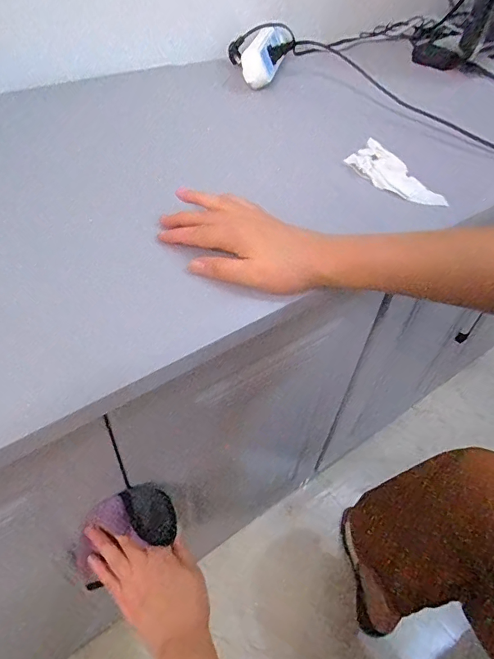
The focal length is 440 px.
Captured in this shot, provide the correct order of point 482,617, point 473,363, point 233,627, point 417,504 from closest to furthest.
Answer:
point 482,617 → point 417,504 → point 233,627 → point 473,363

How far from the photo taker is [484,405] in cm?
116.3

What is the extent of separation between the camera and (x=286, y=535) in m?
0.932

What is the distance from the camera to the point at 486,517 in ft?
1.949

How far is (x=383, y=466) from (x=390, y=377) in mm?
245

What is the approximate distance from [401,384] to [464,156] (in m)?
0.703

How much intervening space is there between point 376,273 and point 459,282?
0.061m

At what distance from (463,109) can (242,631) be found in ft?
3.741

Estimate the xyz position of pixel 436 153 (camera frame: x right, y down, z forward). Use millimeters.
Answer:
(280, -260, 648)

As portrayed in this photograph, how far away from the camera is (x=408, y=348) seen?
1138 mm

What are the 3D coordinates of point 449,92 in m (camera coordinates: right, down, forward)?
(0.412, -0.482, 0.890)

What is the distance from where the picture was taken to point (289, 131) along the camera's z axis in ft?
2.566

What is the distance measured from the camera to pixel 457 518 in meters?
0.627

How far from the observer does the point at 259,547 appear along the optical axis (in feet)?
2.966

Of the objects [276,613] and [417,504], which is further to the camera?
[276,613]

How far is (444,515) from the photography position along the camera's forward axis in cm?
64.1

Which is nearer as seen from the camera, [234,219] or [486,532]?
[234,219]

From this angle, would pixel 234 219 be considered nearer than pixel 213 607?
Yes

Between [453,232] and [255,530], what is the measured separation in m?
0.786

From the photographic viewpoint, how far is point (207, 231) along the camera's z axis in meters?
0.382

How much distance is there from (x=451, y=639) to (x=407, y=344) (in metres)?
0.621

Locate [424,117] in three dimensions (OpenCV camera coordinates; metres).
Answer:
(0.247, -0.296, 0.613)

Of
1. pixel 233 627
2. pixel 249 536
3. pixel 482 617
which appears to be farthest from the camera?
pixel 249 536
